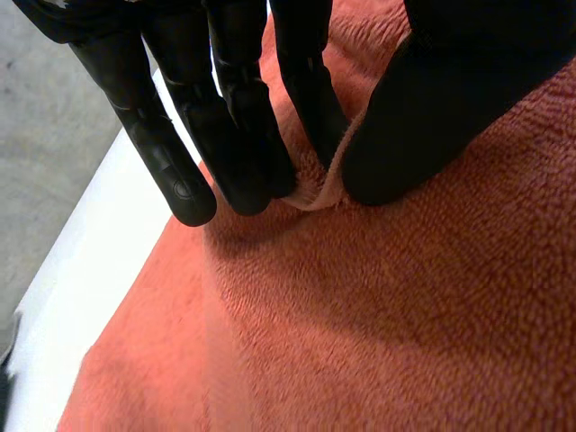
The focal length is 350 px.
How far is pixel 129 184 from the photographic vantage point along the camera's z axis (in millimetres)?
372

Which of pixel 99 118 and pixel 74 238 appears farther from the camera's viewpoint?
pixel 99 118

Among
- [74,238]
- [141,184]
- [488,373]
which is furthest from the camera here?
[74,238]

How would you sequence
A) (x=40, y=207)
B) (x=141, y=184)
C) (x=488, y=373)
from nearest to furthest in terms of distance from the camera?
1. (x=488, y=373)
2. (x=141, y=184)
3. (x=40, y=207)

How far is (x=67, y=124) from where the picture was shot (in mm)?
556

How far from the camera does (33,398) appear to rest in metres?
0.265

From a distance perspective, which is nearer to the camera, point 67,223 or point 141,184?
point 141,184

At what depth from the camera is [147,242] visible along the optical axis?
0.258 meters

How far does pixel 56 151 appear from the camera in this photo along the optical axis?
54.4cm

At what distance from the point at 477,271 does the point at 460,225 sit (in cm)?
1.6

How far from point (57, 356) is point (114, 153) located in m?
0.342

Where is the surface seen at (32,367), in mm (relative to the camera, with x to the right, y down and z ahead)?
(-221, 128, 302)

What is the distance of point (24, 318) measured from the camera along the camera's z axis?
1.401ft

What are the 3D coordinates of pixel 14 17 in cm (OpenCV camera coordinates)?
(-40.4, -29.8, 51.9)

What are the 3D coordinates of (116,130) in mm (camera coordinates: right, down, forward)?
(-299, -153, 609)

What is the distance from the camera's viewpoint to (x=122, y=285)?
25.1 centimetres

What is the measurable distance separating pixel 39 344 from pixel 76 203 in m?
0.292

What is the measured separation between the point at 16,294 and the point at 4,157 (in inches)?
7.71

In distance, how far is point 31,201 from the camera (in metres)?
0.518

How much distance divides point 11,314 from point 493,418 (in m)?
0.607

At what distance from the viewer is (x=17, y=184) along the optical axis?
50.8 cm

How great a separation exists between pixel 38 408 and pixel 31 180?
0.389 m

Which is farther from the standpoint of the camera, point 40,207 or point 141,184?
point 40,207
